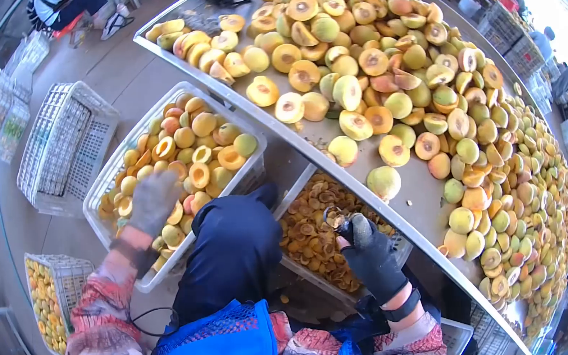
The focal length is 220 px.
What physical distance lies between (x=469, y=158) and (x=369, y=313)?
0.36 metres

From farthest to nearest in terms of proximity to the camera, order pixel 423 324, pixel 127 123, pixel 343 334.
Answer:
pixel 127 123 > pixel 343 334 > pixel 423 324

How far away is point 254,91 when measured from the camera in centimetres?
39.2

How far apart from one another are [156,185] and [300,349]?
0.32 meters

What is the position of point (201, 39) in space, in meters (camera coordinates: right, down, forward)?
(-0.189, -0.322, 0.416)

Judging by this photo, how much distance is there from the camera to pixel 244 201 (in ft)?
1.09

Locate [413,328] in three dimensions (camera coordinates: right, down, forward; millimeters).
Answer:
(201, 231, 236)

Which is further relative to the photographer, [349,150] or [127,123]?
[127,123]

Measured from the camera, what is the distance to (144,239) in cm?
28.1

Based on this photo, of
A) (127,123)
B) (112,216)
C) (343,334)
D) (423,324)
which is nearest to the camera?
(423,324)

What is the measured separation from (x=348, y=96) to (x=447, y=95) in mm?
227

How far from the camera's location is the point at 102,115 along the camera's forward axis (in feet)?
2.65

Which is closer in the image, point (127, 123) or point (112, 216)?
point (112, 216)

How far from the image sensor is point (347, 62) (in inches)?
15.70

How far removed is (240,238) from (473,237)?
1.527ft

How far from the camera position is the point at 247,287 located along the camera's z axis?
31.4 cm

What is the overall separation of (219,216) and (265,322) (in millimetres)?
162

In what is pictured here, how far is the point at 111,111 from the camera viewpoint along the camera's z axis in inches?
29.29

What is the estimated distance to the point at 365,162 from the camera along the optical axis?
1.420ft

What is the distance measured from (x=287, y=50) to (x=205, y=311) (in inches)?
20.09

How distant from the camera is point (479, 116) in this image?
0.35 metres

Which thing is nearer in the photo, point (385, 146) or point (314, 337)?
point (314, 337)

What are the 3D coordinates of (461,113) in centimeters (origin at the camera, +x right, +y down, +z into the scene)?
(37.6, -13.7, 34.0)
